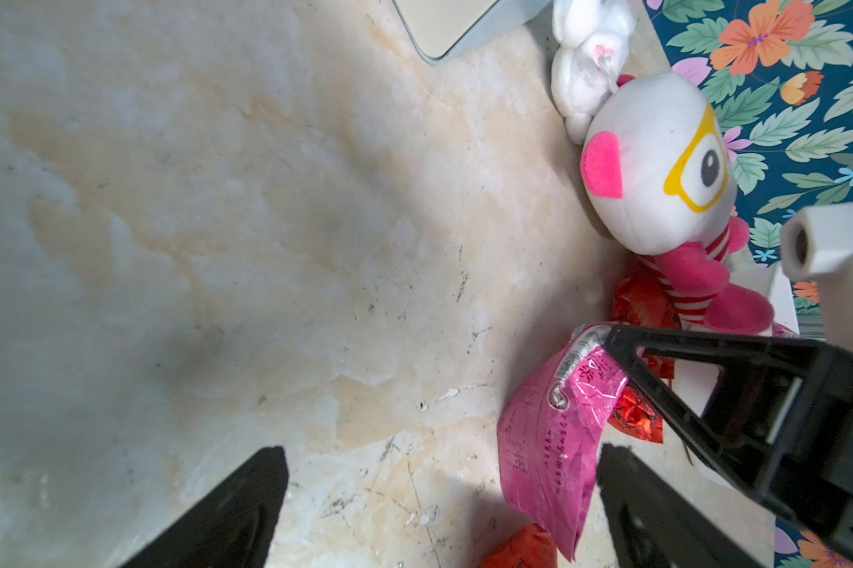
to reach the plush doll at pixel (662, 187) the gripper should move how much each direction in its frame
12.6 centimetres to the right, then 4.1 centimetres up, then 13.5 centimetres forward
would 10 centimetres of forward travel leave the gripper short of the pink tea bag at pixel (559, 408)
Yes or no?
no
The pink tea bag is to the right of the end effector, true? Yes or no?
yes
